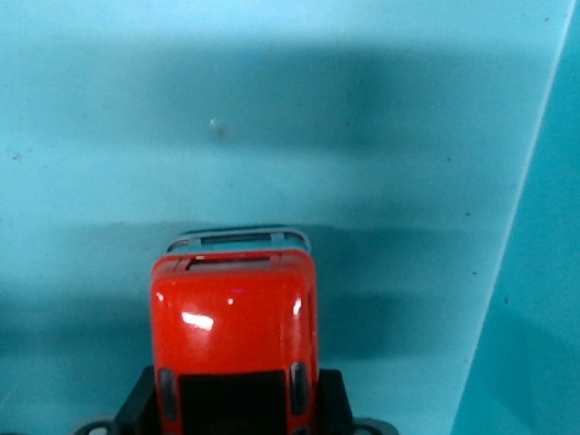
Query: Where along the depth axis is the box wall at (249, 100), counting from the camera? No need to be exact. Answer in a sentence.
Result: The distance between the camera and the box wall at (249, 100) comes out to 15 cm.
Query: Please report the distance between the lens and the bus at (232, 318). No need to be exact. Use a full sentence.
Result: Along the camera's viewing axis, the bus at (232, 318) is 12 cm out.
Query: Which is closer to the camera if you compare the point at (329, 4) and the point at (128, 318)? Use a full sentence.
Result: Of the two, the point at (329, 4) and the point at (128, 318), the one nearest the camera is the point at (329, 4).
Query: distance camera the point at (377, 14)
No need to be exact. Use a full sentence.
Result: Relative to the camera, the point at (377, 14) sits at a depth of 15 cm.
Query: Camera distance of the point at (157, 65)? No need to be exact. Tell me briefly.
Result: The point at (157, 65) is at a depth of 15 cm.
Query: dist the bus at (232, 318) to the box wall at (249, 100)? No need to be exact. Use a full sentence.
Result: Measured in 3D, the distance from the bus at (232, 318) to the box wall at (249, 100) is 7 cm.
